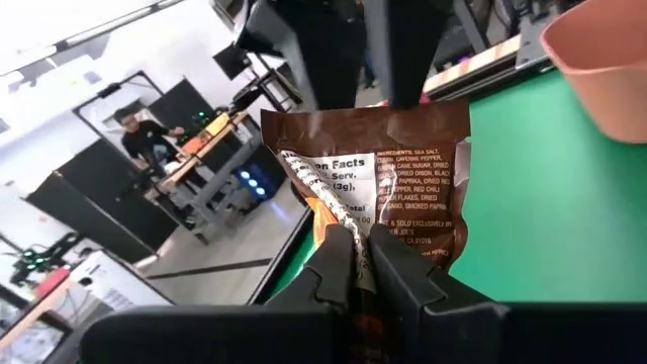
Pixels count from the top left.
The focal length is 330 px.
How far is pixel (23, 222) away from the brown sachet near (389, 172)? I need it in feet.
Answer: 15.4 feet
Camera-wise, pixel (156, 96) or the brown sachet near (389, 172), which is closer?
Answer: The brown sachet near (389, 172)
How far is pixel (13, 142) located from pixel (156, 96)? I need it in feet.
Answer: 5.1 feet
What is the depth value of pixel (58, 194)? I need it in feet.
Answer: 12.0 feet
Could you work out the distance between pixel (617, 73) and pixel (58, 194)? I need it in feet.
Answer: 15.5 feet
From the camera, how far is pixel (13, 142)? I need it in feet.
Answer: 11.4 feet
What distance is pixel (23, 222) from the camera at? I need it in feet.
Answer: 11.4 feet
